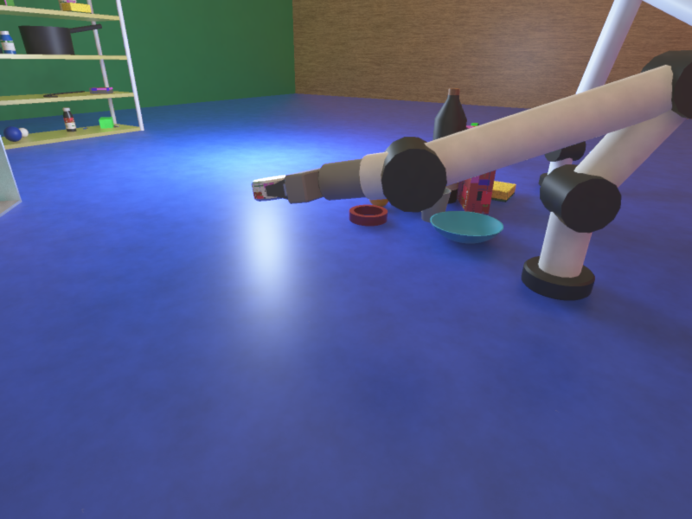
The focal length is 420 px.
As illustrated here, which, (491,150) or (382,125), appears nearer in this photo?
(491,150)

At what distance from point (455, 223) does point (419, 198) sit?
48.0 centimetres

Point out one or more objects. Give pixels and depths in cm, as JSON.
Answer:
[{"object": "bowl", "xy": [466, 226], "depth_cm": 104.7}, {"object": "sponge", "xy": [502, 191], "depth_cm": 125.0}]

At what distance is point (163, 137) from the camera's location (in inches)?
84.58

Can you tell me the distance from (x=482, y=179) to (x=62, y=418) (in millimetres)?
1015

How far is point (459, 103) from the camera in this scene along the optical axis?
3.747 feet

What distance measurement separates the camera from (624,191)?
4.541ft

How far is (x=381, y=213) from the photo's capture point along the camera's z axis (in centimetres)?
107.8

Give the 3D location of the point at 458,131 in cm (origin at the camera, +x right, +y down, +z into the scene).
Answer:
(30.5, -34.9, 114.7)

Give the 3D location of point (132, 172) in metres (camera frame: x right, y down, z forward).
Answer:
(-0.761, -0.310, 1.506)

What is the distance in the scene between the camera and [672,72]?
0.607 m

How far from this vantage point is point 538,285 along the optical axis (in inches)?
29.74

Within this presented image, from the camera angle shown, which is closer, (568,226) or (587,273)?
(568,226)

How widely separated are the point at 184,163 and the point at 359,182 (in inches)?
48.33

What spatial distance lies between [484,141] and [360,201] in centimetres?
65.5

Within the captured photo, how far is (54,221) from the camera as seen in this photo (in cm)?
105.8

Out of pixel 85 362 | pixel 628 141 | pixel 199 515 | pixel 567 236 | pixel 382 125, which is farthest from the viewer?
pixel 382 125

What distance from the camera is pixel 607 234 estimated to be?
1033 millimetres
